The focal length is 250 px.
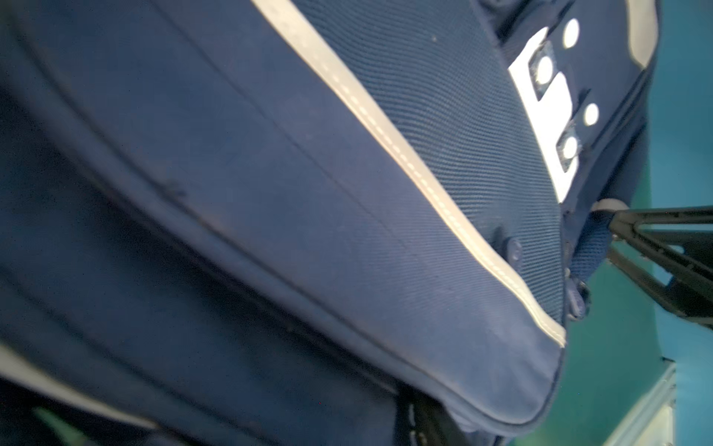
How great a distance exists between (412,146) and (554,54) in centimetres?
13.7

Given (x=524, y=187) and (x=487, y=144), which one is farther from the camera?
(x=524, y=187)

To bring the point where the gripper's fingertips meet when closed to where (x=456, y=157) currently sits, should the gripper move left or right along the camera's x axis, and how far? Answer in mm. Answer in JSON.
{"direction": "right", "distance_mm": 39}

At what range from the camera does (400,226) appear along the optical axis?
0.076 metres

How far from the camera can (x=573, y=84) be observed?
16.3cm

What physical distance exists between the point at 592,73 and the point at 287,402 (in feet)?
0.847

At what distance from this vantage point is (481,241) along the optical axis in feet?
0.328

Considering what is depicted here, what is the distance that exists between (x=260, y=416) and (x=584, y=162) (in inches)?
10.05

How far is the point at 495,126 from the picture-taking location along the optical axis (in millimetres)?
114

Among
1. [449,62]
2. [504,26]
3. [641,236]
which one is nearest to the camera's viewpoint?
[449,62]

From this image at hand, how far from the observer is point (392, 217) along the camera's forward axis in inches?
2.89

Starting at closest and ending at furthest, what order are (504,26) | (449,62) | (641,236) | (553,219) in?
(449,62) → (504,26) → (553,219) → (641,236)

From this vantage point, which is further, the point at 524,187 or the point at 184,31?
the point at 524,187

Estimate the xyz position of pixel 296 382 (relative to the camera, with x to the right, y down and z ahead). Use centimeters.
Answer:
(-1.6, 3.9, 6.8)

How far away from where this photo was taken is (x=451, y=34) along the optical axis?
9.0 cm

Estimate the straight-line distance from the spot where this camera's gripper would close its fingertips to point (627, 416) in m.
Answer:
0.508

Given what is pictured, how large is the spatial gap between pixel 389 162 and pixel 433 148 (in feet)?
0.084

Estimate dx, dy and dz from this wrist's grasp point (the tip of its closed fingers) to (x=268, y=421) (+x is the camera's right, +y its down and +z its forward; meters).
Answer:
(-0.022, -0.005, -0.031)

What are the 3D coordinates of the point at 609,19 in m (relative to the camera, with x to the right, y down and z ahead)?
(0.176, -0.137, 0.171)

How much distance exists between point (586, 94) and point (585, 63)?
19 millimetres

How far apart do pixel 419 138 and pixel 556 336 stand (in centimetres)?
12.5

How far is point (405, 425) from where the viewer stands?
0.079 m

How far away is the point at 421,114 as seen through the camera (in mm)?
83

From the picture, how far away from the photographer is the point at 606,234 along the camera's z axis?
0.197 m

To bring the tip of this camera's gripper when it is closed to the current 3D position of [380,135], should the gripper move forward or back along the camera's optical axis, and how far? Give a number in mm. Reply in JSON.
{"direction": "back", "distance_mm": 27}

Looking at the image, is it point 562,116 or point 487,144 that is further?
point 562,116

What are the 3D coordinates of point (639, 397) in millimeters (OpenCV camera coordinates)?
(421, 226, 364)
